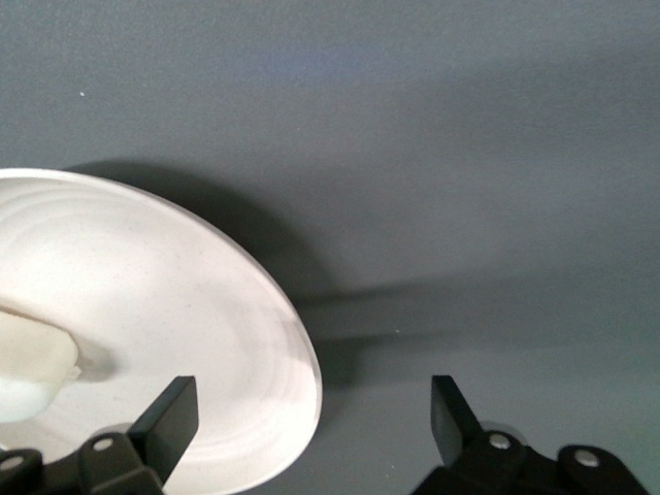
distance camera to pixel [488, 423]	22cm
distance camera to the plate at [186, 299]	19cm
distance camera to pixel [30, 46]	14cm
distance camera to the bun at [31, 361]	18cm
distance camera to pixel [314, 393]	19cm
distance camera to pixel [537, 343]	19cm
